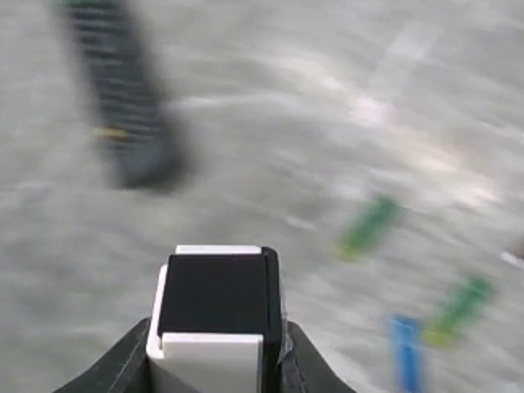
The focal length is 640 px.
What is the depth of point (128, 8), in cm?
45.5
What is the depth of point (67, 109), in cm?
47.3
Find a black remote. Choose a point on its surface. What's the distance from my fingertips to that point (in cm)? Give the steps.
Where the fingertips would meet: at (219, 335), depth ~ 14.9 cm
Black remote: at (138, 137), depth ~ 41.3 cm
Ahead = object depth - fingertip depth = 41.3 - 14.9 = 26.4 cm
Right of the fingertips ~ -6.1 cm
Down from the fingertips ~ -9.5 cm
Straight-line distance = sqrt(ahead**2 + right**2 + down**2) = sqrt(26.4**2 + (-6.1)**2 + (-9.5)**2) = 28.7 cm
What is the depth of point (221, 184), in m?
0.412
